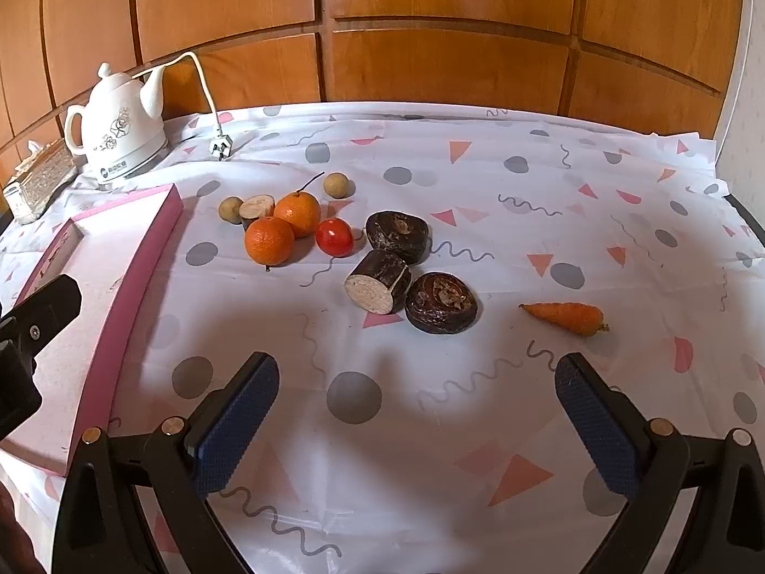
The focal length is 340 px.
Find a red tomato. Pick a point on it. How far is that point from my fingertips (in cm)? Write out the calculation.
Where the fingertips would meet: pixel (418, 346), depth ≈ 12.9 cm
Red tomato: pixel (334, 236), depth ≈ 24.7 cm
Ahead = object depth - fingertip depth = 24.7 - 12.9 = 11.8 cm
Right of the fingertips ≈ -6.2 cm
Down from the fingertips ≈ -5.0 cm
Straight-line distance = √(ahead² + right² + down²) = √(11.8² + (-6.2)² + (-5.0)²) = 14.2 cm
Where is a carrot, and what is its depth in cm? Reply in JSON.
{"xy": [583, 320], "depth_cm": 19.8}
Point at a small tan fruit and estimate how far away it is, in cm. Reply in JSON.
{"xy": [230, 206], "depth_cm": 27.0}
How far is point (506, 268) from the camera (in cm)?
25.4
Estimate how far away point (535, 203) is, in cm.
33.1
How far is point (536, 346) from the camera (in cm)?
19.9
